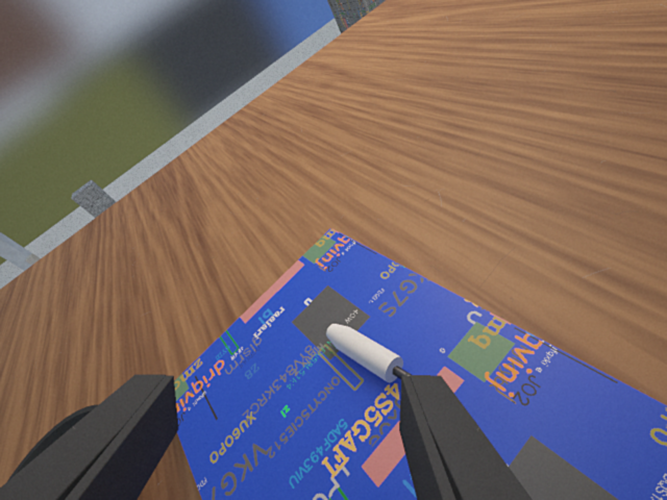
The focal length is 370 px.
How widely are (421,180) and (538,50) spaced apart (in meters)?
0.134

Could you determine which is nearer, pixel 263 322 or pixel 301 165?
pixel 263 322

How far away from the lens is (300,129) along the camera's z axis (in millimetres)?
344

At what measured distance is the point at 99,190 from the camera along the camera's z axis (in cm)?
227.9

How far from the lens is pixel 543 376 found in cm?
11.4

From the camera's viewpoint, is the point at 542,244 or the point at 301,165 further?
the point at 301,165

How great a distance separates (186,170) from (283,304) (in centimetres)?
29.0

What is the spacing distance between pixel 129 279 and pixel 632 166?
0.332 m

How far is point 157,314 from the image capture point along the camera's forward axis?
0.250m

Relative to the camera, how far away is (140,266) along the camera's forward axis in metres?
0.308

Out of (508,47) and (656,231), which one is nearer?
(656,231)

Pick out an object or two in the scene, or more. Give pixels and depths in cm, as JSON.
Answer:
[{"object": "book", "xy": [344, 416], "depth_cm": 13.4}, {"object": "plug", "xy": [367, 352], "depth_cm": 13.5}]

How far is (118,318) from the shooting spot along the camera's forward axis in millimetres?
269

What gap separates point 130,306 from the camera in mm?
272

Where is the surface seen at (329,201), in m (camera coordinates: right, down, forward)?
(-0.002, -0.032, 0.245)

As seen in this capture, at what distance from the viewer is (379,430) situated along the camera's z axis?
0.410ft

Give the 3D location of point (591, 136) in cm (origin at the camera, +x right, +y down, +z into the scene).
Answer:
(12.6, -5.5, 18.1)

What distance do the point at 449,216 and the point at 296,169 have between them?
0.148 meters
